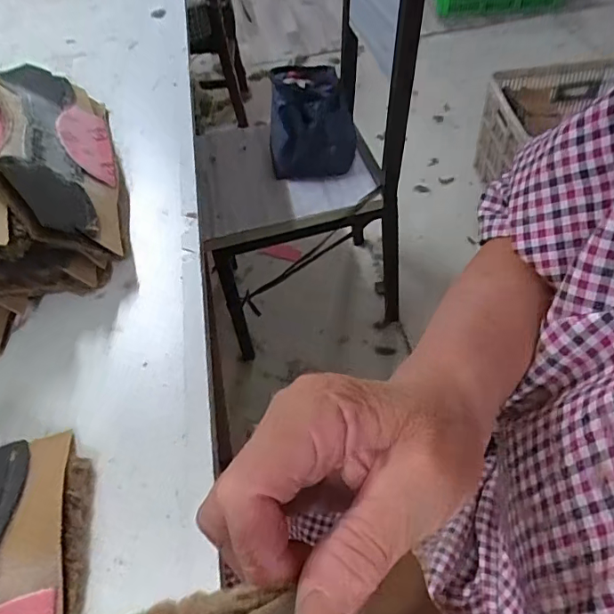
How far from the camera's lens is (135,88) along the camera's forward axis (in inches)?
27.89

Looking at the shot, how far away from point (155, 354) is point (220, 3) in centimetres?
138.7

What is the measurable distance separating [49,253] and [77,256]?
2.5 cm

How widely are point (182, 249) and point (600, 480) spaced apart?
15.83 inches

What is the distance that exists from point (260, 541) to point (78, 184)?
1.472 ft

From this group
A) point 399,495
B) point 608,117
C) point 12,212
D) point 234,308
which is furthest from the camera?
point 234,308

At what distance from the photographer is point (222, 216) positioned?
96.2cm

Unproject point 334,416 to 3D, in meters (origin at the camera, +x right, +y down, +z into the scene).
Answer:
(0.009, 0.038, 0.170)

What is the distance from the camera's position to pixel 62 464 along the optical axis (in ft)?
1.143

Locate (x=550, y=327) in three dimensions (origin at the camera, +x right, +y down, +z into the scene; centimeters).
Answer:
(13.4, 1.1, 27.4)

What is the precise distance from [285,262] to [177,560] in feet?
3.655

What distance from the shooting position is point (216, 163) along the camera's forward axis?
3.616 feet

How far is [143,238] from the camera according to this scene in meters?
0.523

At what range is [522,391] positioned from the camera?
29.1cm

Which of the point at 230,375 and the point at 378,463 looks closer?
the point at 378,463

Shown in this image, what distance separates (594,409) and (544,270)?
0.099m

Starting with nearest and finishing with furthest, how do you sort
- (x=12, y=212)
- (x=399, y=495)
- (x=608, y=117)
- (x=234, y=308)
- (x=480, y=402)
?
1. (x=399, y=495)
2. (x=480, y=402)
3. (x=608, y=117)
4. (x=12, y=212)
5. (x=234, y=308)

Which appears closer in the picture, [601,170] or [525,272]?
[601,170]

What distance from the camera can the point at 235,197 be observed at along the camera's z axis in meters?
1.102

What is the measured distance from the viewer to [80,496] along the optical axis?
0.338 meters

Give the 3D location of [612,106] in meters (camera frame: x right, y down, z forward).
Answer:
(0.155, -0.102, 0.253)

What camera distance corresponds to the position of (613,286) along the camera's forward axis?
9.74 inches

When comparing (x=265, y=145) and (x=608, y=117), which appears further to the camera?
(x=265, y=145)
